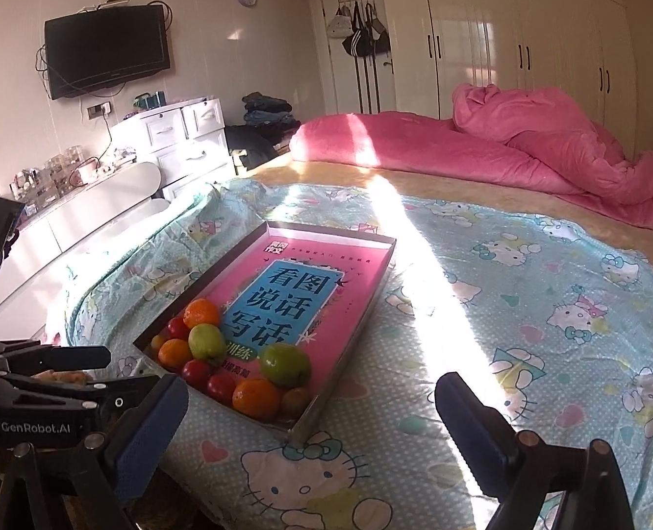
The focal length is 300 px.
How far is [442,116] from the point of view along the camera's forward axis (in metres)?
2.337

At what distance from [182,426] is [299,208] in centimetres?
47.0

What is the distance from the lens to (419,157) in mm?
791

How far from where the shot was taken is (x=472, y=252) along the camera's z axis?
44.6cm

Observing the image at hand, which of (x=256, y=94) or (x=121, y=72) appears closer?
(x=121, y=72)

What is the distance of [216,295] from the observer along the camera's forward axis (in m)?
0.395

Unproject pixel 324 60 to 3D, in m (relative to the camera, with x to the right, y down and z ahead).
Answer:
(0.008, -2.403, 2.945)

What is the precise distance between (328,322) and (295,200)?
386mm

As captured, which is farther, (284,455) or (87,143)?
(87,143)

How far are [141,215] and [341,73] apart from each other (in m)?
2.883

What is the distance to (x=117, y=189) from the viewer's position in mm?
1036

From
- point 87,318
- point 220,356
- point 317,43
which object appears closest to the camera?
point 220,356

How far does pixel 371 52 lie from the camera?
2682 mm

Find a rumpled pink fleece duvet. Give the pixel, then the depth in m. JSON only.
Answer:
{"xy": [538, 142], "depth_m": 0.648}

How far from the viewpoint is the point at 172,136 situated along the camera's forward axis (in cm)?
131.9

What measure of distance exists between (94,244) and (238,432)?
1.177m

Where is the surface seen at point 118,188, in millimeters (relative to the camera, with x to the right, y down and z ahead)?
(-883, -348, 1039)

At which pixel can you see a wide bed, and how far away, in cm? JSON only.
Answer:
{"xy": [538, 338], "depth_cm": 28.1}

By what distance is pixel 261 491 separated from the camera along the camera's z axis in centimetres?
19.3
